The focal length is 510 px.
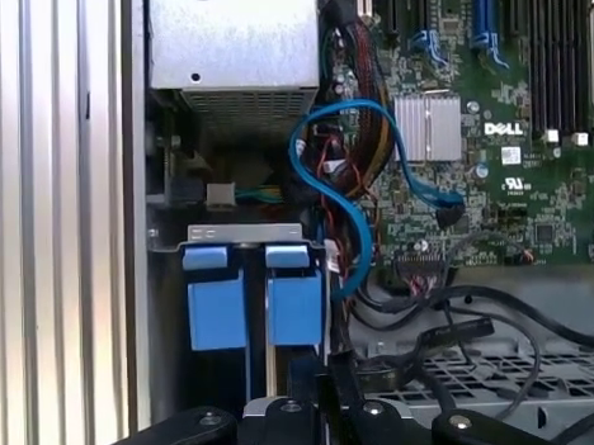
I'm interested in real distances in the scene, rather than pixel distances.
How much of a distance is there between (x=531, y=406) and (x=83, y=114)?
1.066 ft

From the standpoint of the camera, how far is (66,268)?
13.17 inches

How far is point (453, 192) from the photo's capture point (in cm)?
33.9

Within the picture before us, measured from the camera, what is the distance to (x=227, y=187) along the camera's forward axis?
0.247 metres

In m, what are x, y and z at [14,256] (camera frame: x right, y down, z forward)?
(-0.191, 0.023, 0.332)

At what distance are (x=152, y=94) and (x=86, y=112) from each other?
0.177 m

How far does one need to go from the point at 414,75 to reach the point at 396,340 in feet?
0.589

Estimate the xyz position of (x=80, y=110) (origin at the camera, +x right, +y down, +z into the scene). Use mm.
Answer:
(-148, -76, 337)

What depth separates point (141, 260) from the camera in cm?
17.9

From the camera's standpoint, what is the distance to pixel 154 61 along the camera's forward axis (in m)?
0.182

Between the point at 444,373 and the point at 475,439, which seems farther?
the point at 444,373

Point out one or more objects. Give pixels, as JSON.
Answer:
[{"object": "thin blue wire", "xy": [350, 211]}]

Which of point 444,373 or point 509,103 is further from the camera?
point 509,103

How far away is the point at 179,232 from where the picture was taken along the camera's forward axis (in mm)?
211

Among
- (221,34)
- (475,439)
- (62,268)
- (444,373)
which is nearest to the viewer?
(475,439)

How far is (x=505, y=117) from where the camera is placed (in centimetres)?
34.2

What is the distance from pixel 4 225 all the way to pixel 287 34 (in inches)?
9.96

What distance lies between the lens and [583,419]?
0.244 m
